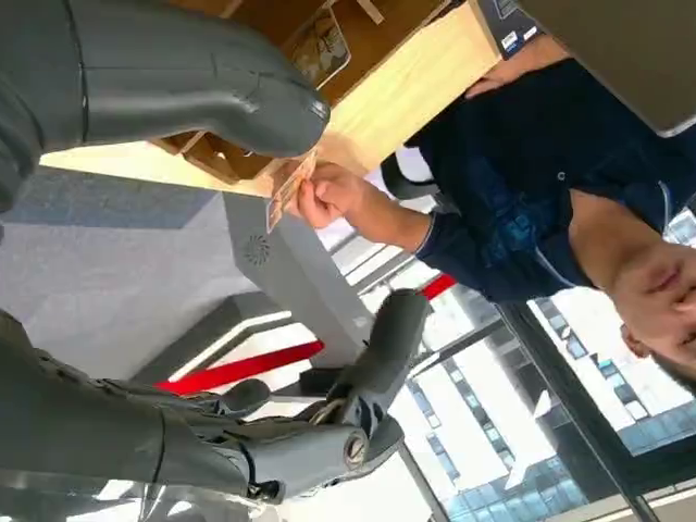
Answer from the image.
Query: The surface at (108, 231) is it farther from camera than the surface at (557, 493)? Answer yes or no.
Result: no
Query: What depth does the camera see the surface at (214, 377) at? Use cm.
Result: roughly 103 centimeters
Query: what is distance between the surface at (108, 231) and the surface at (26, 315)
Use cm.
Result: roughly 67 centimeters
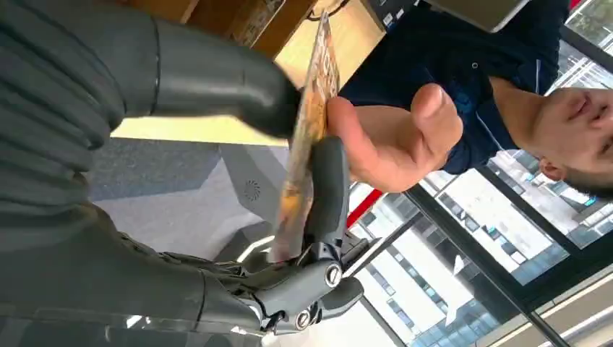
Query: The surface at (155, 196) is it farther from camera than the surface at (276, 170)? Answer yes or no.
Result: yes
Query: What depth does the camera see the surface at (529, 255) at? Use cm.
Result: roughly 287 centimeters
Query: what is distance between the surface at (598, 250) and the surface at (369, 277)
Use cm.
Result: roughly 212 centimeters
